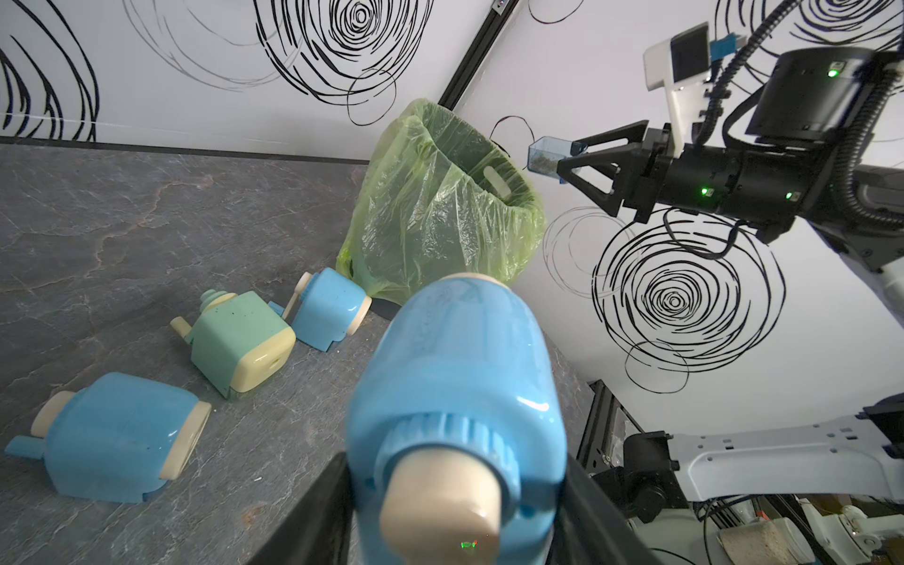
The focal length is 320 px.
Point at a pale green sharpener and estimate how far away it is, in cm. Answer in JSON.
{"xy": [240, 340], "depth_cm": 26.8}
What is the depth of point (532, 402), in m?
0.07
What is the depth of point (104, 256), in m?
0.32
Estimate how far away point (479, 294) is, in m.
0.10
